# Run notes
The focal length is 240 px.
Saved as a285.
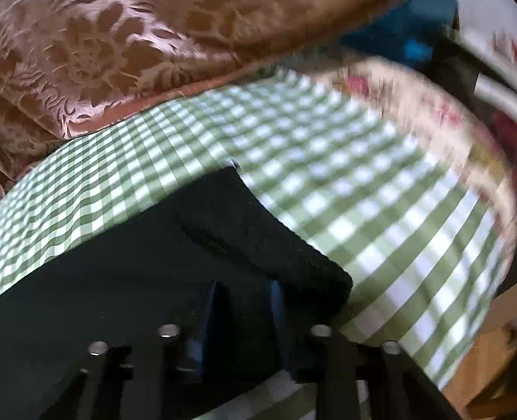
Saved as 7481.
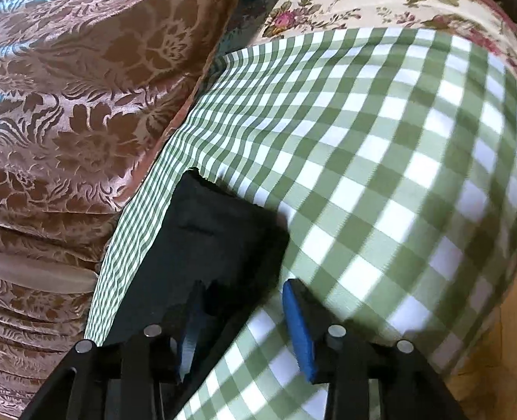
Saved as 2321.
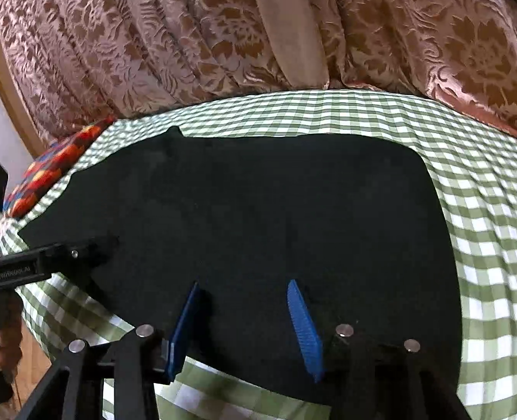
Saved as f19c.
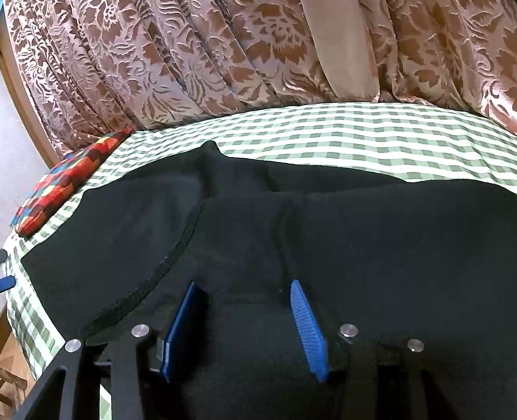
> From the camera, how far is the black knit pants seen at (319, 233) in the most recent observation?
~13.1cm.
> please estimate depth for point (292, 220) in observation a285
~17.7cm.
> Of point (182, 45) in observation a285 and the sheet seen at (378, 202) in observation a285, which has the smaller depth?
The sheet seen at (378, 202) in observation a285.
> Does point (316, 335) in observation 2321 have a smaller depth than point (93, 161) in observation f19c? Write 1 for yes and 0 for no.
1
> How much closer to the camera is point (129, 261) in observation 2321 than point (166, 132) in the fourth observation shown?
38.6cm.
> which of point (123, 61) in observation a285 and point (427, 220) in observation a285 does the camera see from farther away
Point (123, 61) in observation a285.
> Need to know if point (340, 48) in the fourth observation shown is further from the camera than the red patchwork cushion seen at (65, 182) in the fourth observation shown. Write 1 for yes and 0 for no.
0
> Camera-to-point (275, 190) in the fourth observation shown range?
~17.4cm.
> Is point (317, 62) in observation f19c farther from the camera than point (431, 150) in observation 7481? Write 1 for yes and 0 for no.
1
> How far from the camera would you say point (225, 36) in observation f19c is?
~33.9cm.
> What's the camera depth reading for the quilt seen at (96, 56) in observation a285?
~23.2cm.
